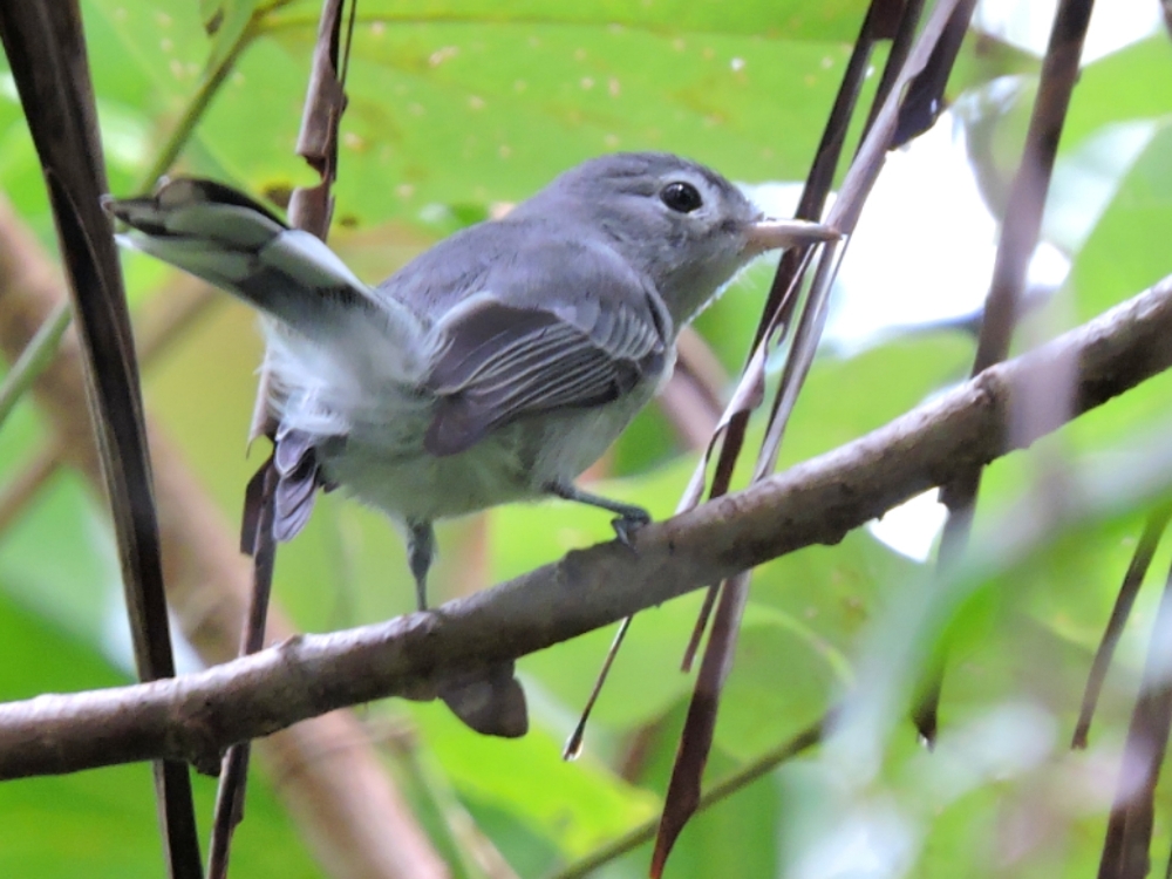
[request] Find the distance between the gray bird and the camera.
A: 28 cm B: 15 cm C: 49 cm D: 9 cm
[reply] A
